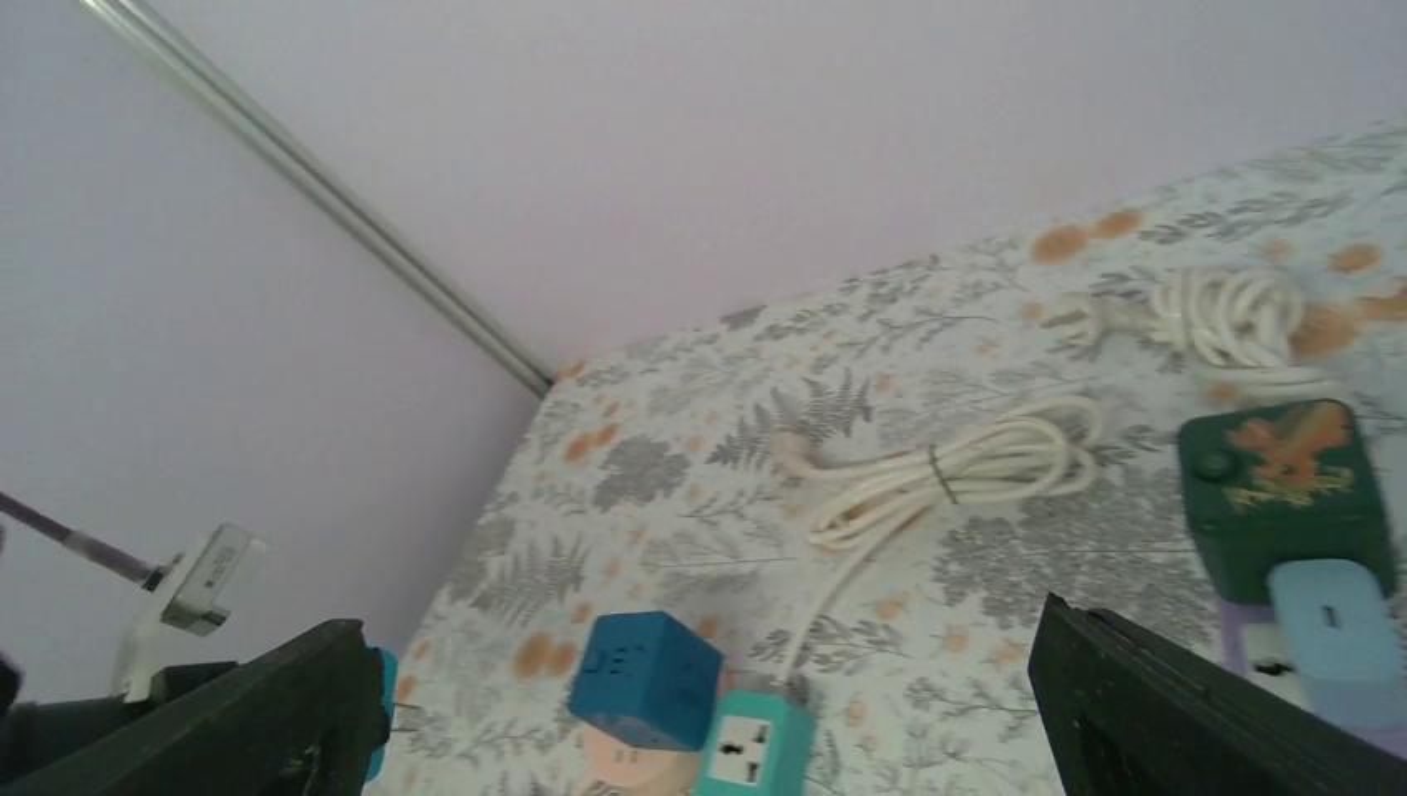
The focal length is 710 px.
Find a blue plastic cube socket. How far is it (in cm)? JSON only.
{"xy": [642, 697], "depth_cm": 37.7}
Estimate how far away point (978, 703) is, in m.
0.357
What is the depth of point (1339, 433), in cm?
25.2
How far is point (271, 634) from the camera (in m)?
0.675
